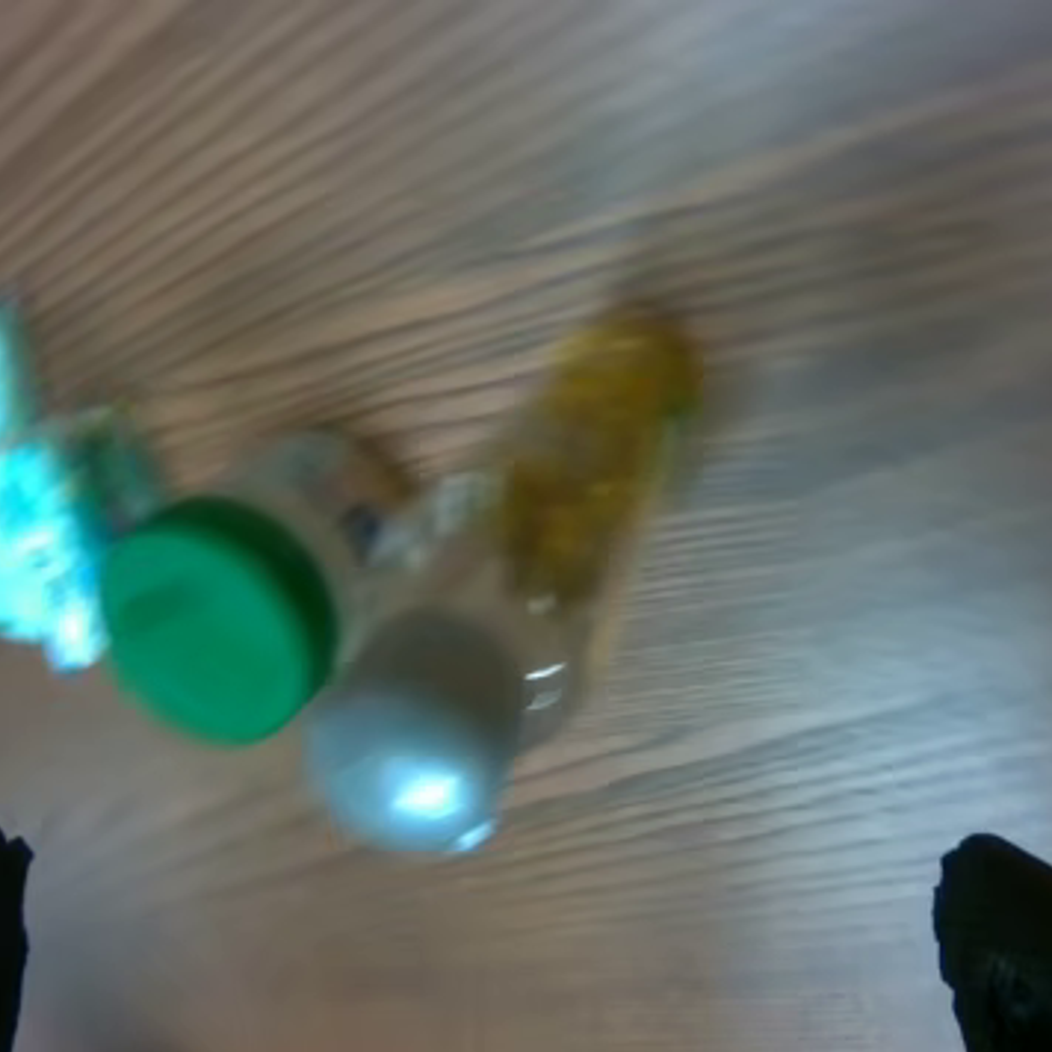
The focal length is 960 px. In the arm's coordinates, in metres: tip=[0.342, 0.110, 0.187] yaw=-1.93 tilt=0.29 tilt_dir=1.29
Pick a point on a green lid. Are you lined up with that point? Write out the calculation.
Green lid: at (214, 592)
Going straight down, the gripper lands at: (711, 360)
Gap right in the picture ≈ -0.110 m
Gap up in the picture ≈ -0.048 m
Picture right, in the arm's axes = (cos(yaw), sin(yaw)) = (cos(-1.93), sin(-1.93)) = (-0.352, -0.936)
Picture up, in the arm's axes = (-sin(yaw), cos(yaw)) = (0.936, -0.352)
Move = gap right × picture right + gap up × picture up = -0.110 × (-0.352, -0.936) + (-0.048) × (0.936, -0.352) = (-0.006, 0.120) m
Goal = tip + move = (0.342, 0.110) + (-0.006, 0.120) = (0.336, 0.230) m
Distance to move = √((-0.006)² + 0.120²) = 0.120 m
Lined up (within 0.02 m)? 0.120 ≥ 0.02, so no
